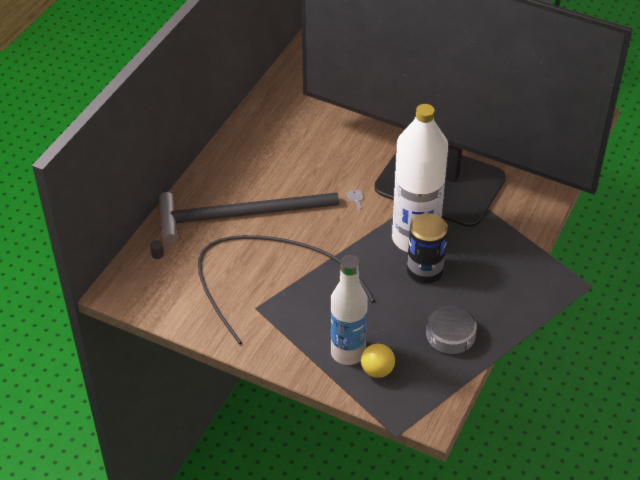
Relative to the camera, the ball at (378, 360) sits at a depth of 2.07 metres.
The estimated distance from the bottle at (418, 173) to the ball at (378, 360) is 0.33 metres.
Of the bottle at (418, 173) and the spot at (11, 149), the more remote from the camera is the spot at (11, 149).
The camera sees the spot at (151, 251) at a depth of 2.28 metres.
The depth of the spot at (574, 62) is 2.07 metres.
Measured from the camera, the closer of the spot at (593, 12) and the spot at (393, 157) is the spot at (393, 157).
